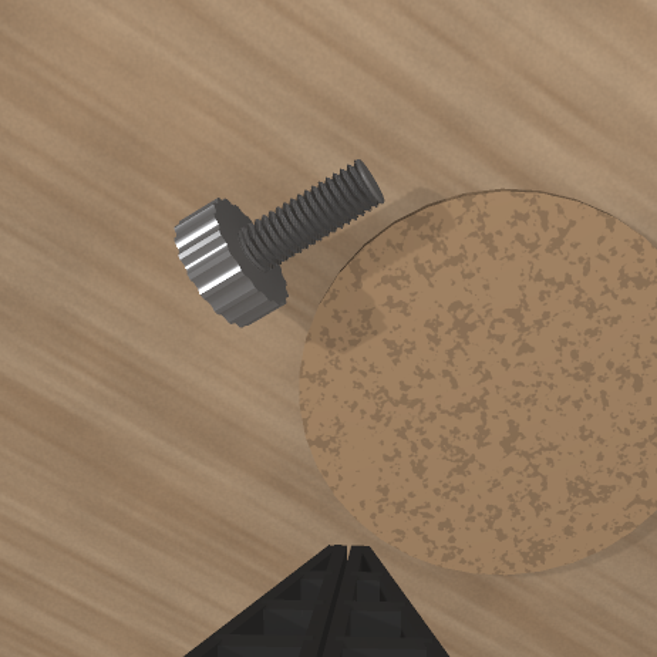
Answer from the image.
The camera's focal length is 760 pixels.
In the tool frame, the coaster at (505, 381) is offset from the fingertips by 2.9 cm to the right, 0.8 cm up and 5.4 cm forward.
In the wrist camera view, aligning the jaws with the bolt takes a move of 2.1 cm to the left and 3.9 cm up.
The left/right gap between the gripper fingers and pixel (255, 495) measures 2.8 cm to the left.
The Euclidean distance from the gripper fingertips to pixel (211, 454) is 7.1 cm.
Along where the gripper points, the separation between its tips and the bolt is 4.2 cm.
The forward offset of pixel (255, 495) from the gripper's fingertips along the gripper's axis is 5.9 cm.
